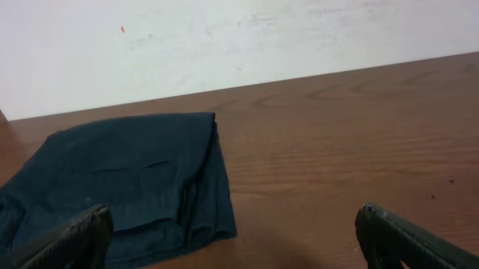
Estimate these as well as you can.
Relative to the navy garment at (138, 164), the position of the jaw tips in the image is lower.
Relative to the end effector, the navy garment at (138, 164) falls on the left.
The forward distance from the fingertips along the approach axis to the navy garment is 7.6 in.
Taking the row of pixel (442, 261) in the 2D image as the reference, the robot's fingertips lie above it.
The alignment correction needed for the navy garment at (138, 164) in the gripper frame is 4.7 in left and 4.4 in down.
